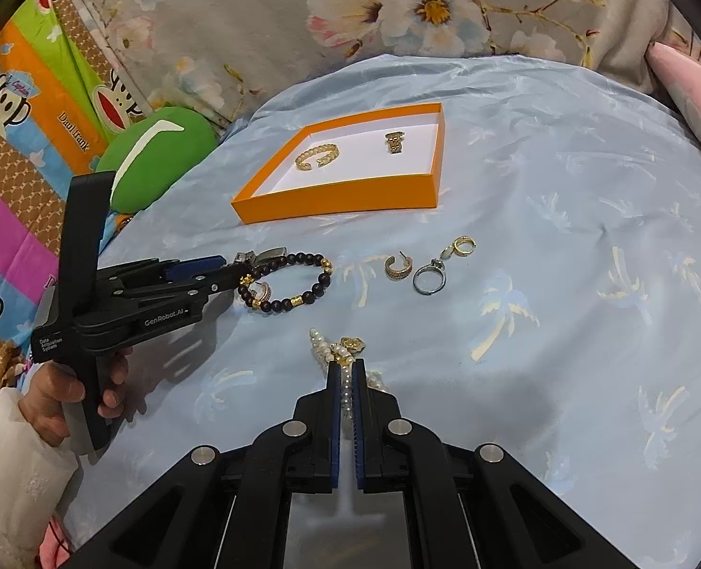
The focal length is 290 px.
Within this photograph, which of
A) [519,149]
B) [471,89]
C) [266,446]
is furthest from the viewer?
[471,89]

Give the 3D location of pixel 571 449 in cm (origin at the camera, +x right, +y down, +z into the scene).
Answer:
(9.8, 7.1, 8.6)

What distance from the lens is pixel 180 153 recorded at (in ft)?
1.92

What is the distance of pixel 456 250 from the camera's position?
18.5 centimetres

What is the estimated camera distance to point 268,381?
161mm

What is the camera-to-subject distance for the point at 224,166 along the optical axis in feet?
1.70

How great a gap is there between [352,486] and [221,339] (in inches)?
5.46

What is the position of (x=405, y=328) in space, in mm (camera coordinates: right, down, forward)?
(30, 24, 159)

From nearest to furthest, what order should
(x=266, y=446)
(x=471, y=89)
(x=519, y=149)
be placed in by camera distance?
(x=266, y=446)
(x=519, y=149)
(x=471, y=89)

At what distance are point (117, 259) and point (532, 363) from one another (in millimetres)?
615

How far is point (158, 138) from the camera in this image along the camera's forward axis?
0.56 meters

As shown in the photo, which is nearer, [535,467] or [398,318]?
[535,467]

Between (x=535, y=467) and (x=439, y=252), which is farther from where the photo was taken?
(x=439, y=252)

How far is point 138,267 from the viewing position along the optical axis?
0.646 feet

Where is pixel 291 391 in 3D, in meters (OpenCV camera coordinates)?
(-0.033, 0.059, 0.153)

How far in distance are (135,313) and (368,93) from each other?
526mm

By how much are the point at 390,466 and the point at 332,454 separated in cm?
1.6

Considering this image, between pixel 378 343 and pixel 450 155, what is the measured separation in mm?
223

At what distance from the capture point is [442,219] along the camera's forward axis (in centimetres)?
21.0

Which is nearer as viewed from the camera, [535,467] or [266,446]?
[266,446]

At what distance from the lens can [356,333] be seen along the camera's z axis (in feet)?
0.55

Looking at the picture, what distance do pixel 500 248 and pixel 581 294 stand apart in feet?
0.20

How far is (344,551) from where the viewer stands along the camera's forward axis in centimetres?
8.8
